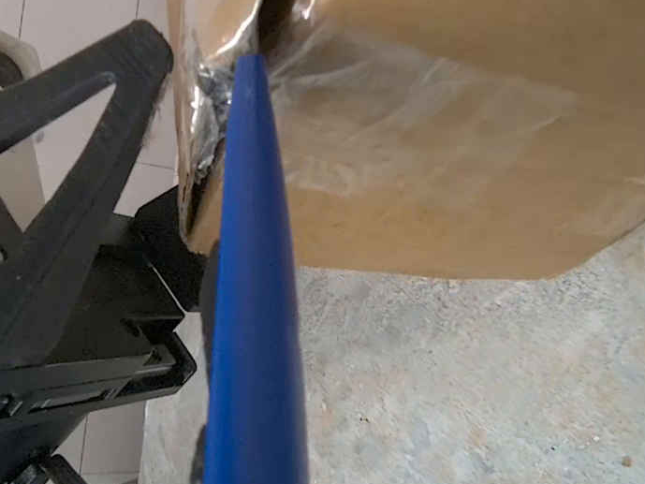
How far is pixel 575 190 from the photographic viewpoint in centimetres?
21.1

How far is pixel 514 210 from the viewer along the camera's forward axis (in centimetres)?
21.5

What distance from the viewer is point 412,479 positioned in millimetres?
327

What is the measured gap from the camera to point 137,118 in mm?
143

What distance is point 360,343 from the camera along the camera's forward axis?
370mm

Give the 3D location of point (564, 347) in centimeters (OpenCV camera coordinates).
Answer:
(9.3, 3.9, 26.6)

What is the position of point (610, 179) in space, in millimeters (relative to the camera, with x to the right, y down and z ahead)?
(88, -18, 209)

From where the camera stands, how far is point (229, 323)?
83mm

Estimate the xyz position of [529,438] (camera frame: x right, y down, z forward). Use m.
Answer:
(0.082, 0.075, 0.275)

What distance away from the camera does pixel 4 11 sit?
2.038 ft

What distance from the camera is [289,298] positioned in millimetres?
87

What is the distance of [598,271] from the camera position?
256mm
